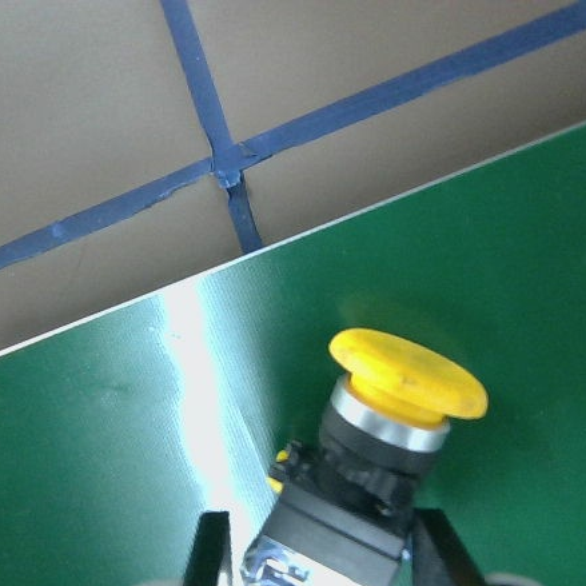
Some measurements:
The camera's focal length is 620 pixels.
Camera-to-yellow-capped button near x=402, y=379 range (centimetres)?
Approximately 14.8 centimeters
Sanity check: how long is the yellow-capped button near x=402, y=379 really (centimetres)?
Approximately 4.1 centimeters
